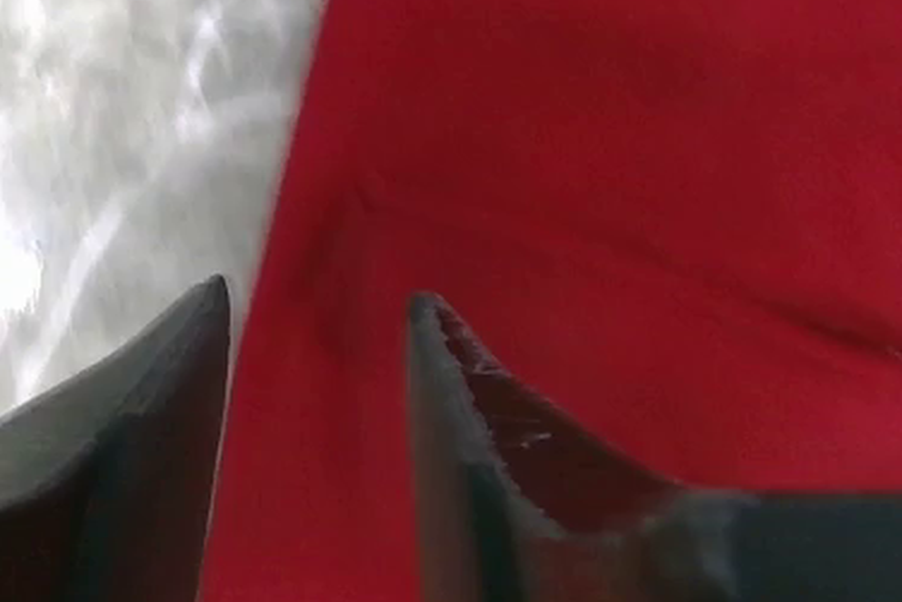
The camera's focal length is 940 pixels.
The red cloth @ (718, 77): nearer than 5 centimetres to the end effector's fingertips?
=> No
